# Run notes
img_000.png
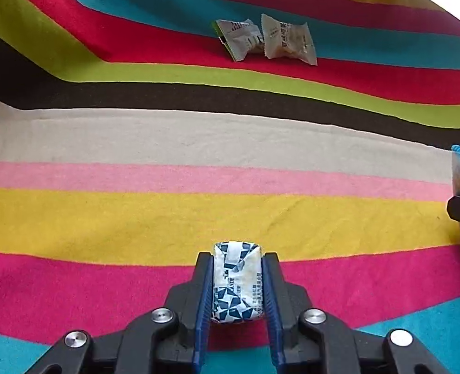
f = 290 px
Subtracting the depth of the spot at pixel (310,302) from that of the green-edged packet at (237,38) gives 7.9 inches.
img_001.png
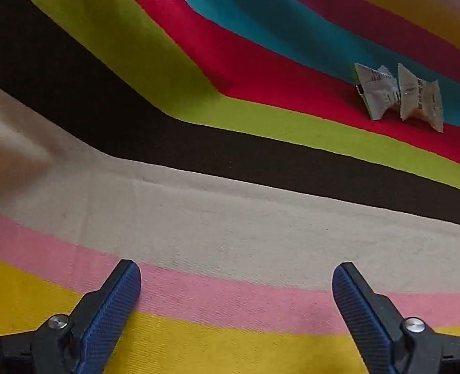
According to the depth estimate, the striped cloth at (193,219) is 5.6 inches from the camera.
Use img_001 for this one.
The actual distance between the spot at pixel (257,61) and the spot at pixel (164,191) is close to 6.1 inches.
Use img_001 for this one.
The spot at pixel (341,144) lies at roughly 7.9 inches from the camera.
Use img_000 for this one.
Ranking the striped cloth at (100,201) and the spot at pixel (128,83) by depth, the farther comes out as the spot at pixel (128,83).
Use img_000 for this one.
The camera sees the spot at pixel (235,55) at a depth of 11.2 inches.
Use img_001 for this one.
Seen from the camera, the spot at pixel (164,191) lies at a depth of 5.9 inches.
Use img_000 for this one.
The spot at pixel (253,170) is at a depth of 7.0 inches.
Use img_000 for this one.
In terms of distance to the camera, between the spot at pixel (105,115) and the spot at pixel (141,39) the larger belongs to the spot at pixel (141,39).
